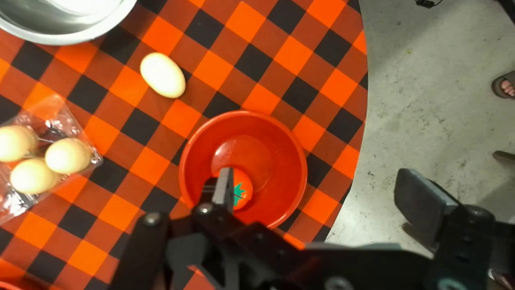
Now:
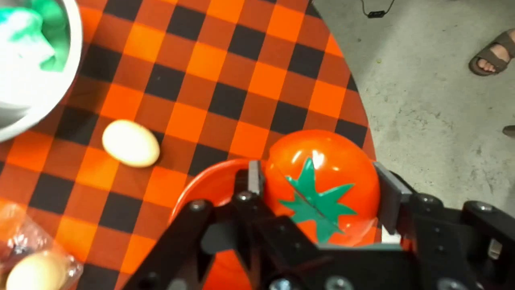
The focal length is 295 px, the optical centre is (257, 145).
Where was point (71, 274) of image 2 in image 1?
[93, 161]
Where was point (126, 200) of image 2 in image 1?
[147, 119]
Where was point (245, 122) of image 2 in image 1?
[262, 86]
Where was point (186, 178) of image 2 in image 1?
[200, 117]
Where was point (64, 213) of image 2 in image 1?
[94, 113]
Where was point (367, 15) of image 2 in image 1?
[416, 1]
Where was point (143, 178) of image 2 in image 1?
[164, 105]
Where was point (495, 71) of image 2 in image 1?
[513, 95]
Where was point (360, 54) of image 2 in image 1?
[394, 38]
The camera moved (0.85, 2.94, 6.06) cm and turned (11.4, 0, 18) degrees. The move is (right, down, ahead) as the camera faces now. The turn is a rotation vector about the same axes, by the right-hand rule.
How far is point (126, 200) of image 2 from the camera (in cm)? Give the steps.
Same point in image 1: (147, 119)
Lens distortion: small
With the camera's turn undone = (147, 119) rotated by (-11.4, 0, -18) degrees = (152, 213)
Parallax in x = 152 − 126 = 26 px
Pixels from centre = 152 − 257 = -105 px
Depth = (focal length × move right − pixels from centre × move ahead) / parallax = (295 × 0.85 − (-105) × 6.06) / 26 = (250.75 − (-636.3)) / 26 = 887.05 / 26 = 34.1 cm
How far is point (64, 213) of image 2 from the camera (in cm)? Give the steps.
Same point in image 1: (94, 113)
Lens distortion: small
With the camera's turn undone = (94, 113) rotated by (-11.4, 0, -18) degrees = (99, 224)
Parallax in x = 99 − 64 = 35 px
Pixels from centre = 99 − 257 = -158 px
Depth = (focal length × move right − pixels from centre × move ahead) / parallax = (295 × 0.85 − (-158) × 6.06) / 35 = (250.75 − (-957.48)) / 35 = 1208.23 / 35 = 34.5 cm
